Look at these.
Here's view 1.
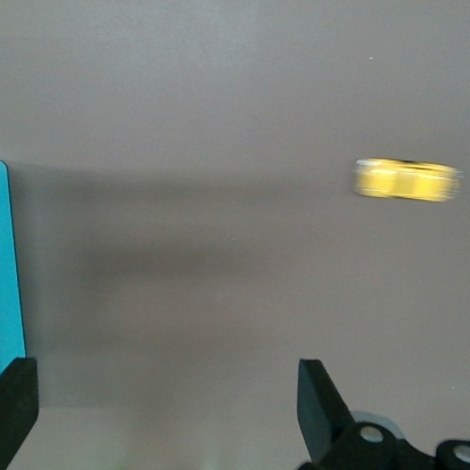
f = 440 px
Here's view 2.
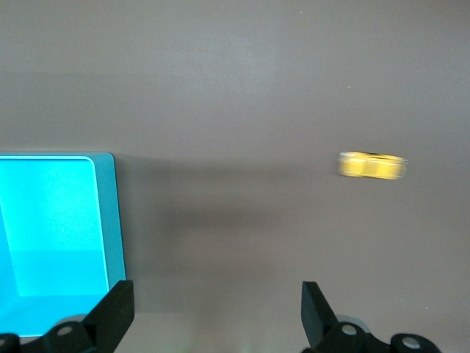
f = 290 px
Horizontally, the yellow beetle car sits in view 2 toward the right.
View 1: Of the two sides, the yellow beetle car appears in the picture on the right.
